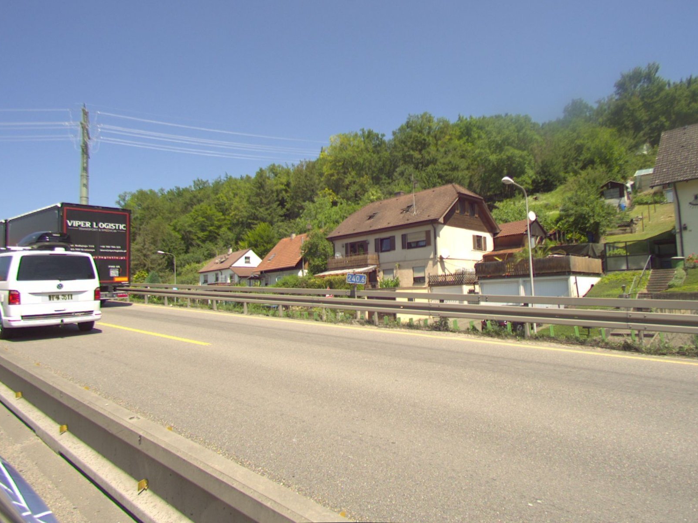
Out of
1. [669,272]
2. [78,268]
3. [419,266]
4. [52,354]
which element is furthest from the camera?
[419,266]

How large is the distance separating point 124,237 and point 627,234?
40529mm

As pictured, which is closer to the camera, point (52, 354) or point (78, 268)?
point (52, 354)

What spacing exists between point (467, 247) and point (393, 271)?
6.55 metres

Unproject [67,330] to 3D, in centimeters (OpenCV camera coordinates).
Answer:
(-539, 128, 838)

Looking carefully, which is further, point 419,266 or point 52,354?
point 419,266

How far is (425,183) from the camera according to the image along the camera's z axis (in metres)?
70.2

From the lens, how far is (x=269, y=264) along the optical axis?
2127 inches

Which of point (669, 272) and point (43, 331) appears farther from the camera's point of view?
point (669, 272)

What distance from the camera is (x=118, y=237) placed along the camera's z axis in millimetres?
16843

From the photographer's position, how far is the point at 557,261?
25.8 metres

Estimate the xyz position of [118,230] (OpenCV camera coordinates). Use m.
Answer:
(-8.86, -1.17, 16.79)

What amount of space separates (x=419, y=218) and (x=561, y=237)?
15.1 metres

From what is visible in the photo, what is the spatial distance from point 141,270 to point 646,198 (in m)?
51.5

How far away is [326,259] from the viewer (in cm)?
4602

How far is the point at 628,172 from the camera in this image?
2178 inches

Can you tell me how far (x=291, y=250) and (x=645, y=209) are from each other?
3920 centimetres

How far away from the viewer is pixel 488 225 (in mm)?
39509

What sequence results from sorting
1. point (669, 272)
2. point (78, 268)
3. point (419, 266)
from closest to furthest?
point (78, 268) < point (669, 272) < point (419, 266)

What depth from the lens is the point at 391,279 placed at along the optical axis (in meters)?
36.9

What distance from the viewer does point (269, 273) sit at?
5379cm

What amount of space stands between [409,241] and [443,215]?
11.7 feet

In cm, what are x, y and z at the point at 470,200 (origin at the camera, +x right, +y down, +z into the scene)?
(1027, -504, 3661)
